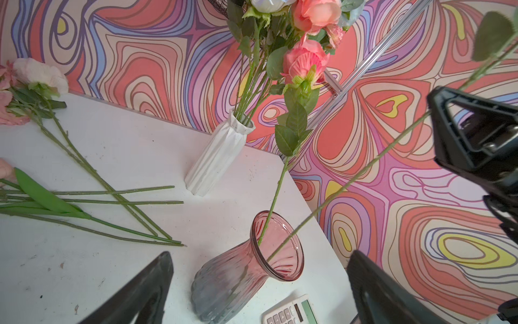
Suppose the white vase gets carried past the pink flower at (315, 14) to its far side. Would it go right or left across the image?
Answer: right
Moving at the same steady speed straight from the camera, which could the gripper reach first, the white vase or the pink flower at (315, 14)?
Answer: the pink flower
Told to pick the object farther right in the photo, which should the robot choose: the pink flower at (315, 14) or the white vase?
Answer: the pink flower
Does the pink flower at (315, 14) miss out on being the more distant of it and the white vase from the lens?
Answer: yes
